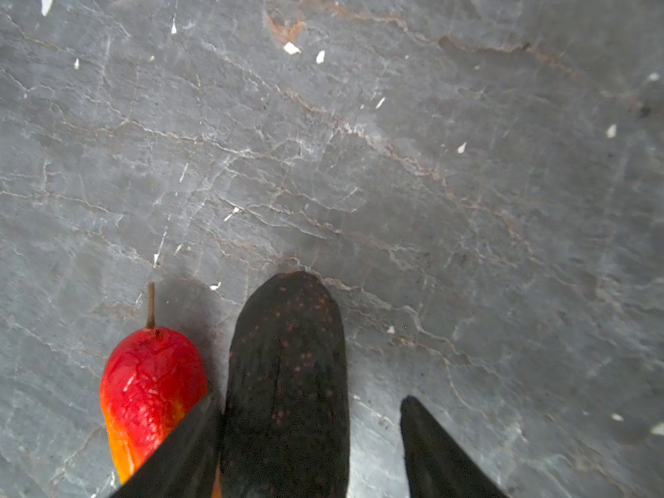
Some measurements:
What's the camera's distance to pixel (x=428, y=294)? 12.5 cm
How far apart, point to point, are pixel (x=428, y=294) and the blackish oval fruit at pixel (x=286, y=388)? 7.2 cm
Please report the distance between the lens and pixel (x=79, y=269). 13.2 cm
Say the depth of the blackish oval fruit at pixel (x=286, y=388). 8.5 cm
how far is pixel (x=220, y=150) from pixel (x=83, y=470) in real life 16.7 cm
